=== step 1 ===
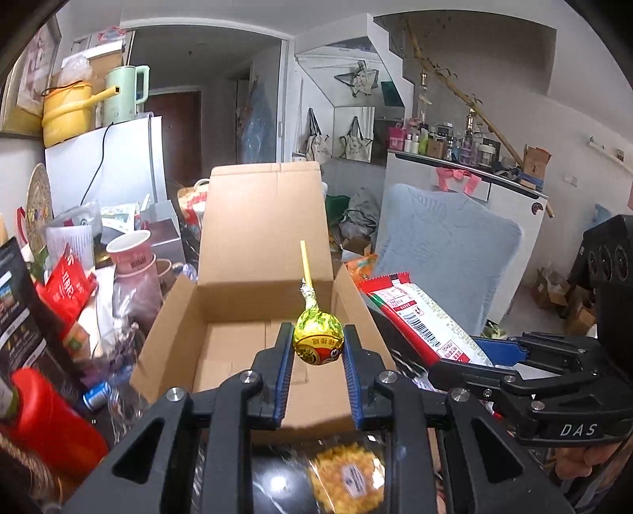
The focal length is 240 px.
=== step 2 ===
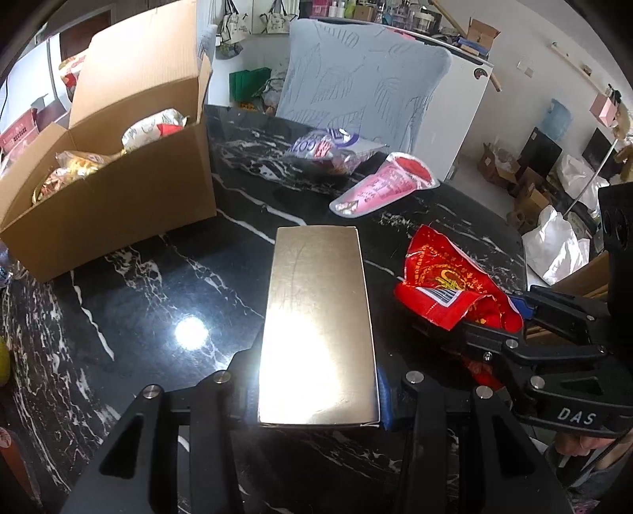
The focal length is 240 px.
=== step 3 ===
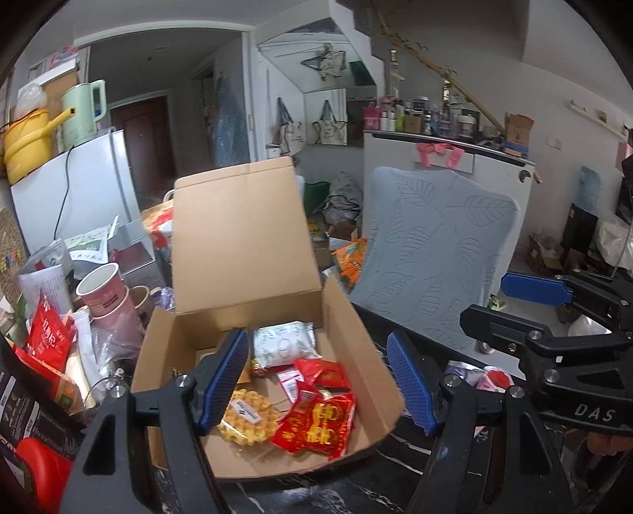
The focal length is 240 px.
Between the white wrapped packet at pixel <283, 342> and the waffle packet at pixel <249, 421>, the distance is 12.1 cm.
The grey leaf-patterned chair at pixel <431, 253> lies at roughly 61.2 cm from the camera.
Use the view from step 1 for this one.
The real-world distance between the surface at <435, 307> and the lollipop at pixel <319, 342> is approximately 10.2 cm.
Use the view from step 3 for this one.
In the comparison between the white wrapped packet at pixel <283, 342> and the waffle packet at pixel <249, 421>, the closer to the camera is the waffle packet.
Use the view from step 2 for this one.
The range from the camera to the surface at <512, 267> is 19.9 cm.
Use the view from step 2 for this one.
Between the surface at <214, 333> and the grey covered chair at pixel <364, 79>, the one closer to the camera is the surface at <214, 333>.
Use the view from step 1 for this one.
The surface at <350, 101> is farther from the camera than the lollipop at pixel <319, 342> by 194.6 cm.
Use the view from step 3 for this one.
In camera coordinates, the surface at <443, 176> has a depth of 60.2 cm.
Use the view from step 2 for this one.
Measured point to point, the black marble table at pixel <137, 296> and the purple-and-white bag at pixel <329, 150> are 20.4 cm apart.
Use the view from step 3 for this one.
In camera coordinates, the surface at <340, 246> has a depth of 161.1 cm.
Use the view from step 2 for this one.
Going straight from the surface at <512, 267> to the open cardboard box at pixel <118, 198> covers 36.6 cm.
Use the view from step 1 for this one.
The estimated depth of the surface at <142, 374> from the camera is 18.6 cm.
